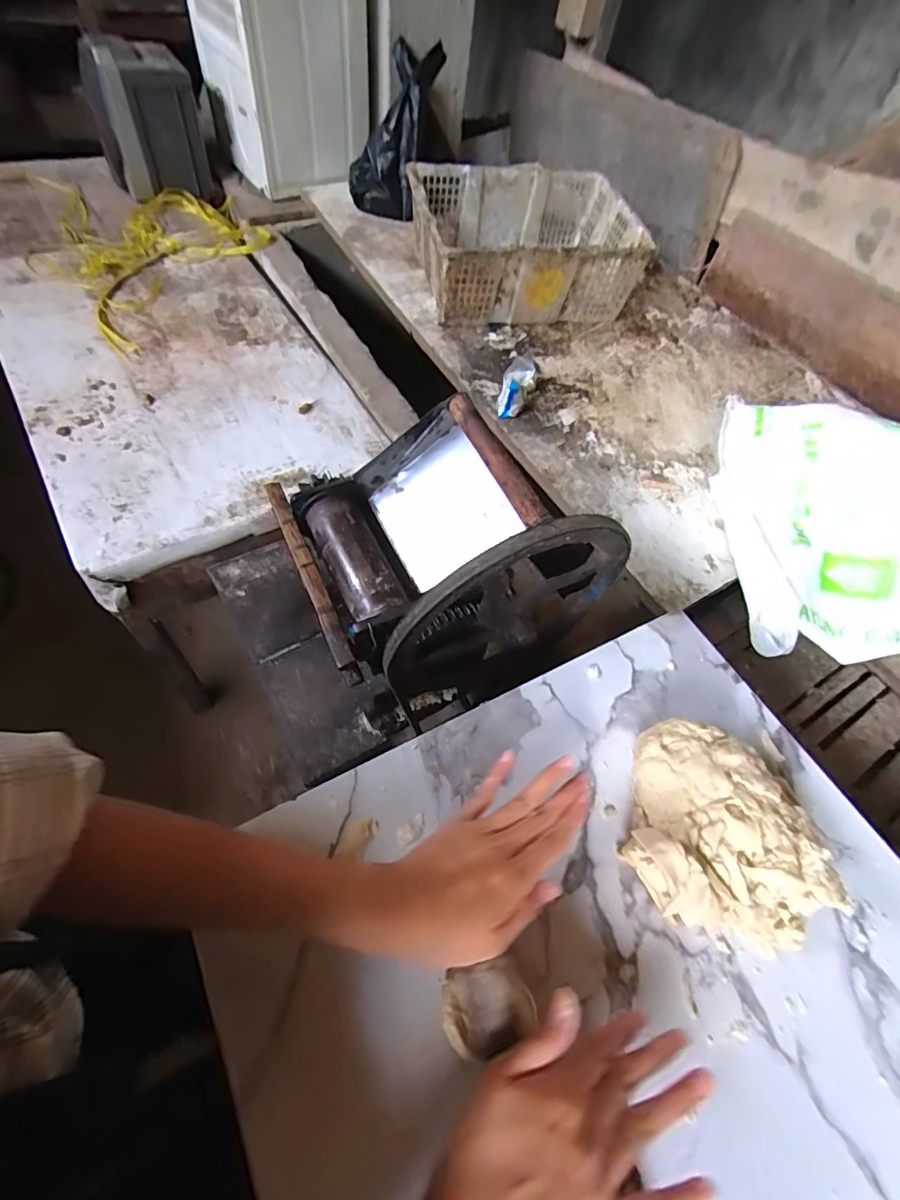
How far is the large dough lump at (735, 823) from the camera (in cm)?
37.5
